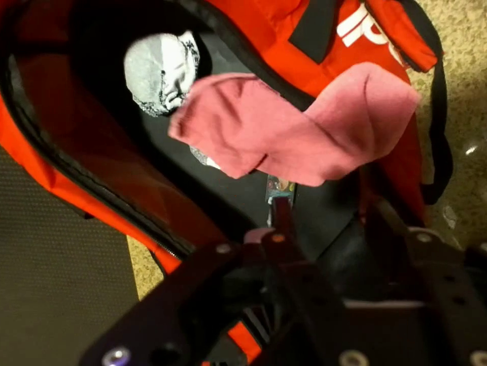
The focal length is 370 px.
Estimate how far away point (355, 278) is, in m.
0.42
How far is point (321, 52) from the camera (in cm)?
32.5
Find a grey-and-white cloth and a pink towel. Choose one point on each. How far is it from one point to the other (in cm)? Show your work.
Grey-and-white cloth: pixel (162, 56), depth: about 38.4 cm
Pink towel: pixel (234, 120), depth: about 38.6 cm
Gap across the image: about 9.9 cm
Depth gap = 38.6 - 38.4 = 0.2 cm
Total distance = sqrt(gap across the image^2 + depth gap^2) = sqrt(9.9^2 + 0.2^2) = 9.9 cm
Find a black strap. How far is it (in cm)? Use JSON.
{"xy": [313, 31], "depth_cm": 31.8}
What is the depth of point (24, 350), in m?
2.04
